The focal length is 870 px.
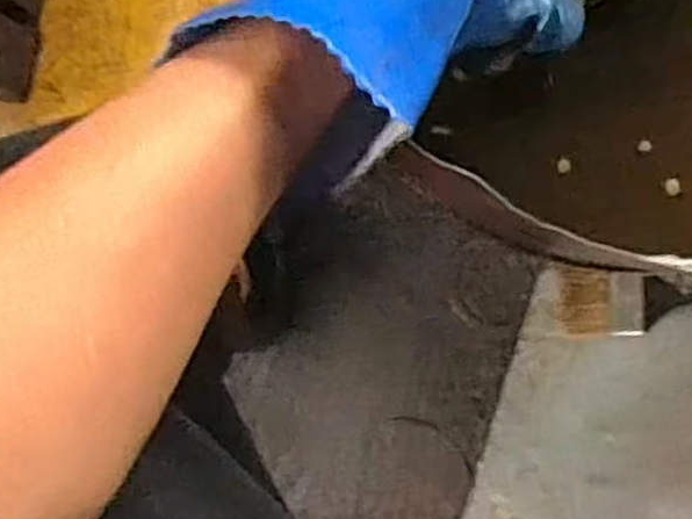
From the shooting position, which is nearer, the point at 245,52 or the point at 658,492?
the point at 245,52

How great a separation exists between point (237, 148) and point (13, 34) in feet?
2.04

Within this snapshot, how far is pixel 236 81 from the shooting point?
0.949 ft

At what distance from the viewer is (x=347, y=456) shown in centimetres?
83.9

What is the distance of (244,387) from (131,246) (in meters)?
0.58

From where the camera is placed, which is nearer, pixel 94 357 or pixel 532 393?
pixel 94 357

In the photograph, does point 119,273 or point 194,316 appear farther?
point 194,316

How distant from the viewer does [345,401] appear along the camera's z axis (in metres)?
0.84

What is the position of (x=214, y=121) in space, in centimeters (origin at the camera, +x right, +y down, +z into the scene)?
(-4.1, -4.5, 28.4)

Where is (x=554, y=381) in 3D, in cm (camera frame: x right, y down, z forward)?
(19.5, 11.3, 80.0)

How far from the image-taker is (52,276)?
259 mm

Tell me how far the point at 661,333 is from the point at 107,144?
2.066ft

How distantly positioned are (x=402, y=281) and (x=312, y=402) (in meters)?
0.14

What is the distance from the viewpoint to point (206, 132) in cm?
28.3

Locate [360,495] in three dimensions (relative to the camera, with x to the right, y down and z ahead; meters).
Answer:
(0.017, 0.220, 0.836)

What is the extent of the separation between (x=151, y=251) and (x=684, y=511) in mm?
689

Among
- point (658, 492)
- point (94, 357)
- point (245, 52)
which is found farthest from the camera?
point (658, 492)

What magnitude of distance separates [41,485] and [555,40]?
0.932ft

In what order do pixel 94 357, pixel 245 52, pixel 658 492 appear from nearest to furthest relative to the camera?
pixel 94 357 → pixel 245 52 → pixel 658 492

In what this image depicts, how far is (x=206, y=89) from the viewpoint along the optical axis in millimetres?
288

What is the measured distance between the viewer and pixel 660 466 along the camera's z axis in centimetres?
79.9

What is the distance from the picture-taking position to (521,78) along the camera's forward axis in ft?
1.73

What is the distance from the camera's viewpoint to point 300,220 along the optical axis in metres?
0.82
